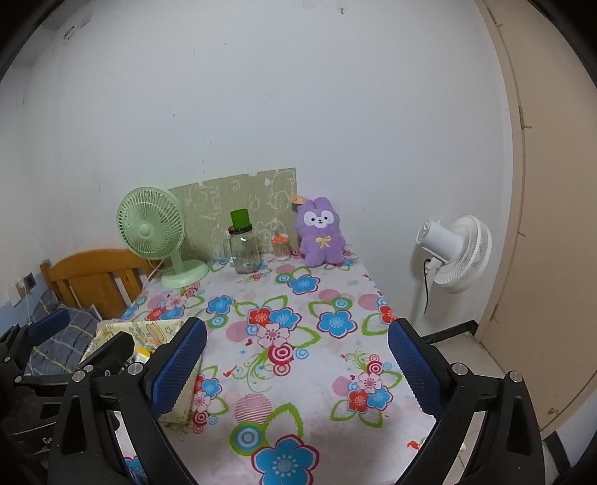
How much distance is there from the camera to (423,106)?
0.613 m

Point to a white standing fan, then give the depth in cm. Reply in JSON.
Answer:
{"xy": [459, 254], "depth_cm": 62.4}

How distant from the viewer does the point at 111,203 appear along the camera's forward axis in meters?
0.671

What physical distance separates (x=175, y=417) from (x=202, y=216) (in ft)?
2.121

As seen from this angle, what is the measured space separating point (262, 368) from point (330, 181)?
595mm

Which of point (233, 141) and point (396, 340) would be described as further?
point (233, 141)

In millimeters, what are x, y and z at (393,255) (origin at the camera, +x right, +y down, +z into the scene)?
(384, 0, 852)

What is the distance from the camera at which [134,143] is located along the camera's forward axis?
59.9 centimetres

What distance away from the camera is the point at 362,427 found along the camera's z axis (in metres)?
0.236

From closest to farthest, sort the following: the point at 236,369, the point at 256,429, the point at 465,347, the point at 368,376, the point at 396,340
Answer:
the point at 396,340
the point at 256,429
the point at 368,376
the point at 236,369
the point at 465,347

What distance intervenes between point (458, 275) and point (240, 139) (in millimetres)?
819

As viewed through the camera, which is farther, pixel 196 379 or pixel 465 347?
pixel 465 347

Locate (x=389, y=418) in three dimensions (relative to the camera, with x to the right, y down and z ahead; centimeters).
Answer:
(12.9, 22.5, 24.0)

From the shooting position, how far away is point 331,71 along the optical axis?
1.850 ft

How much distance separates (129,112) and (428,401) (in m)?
0.992

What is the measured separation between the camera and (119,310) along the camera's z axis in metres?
0.836

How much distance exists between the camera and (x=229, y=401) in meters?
0.296

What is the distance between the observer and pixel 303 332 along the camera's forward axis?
1.417 feet
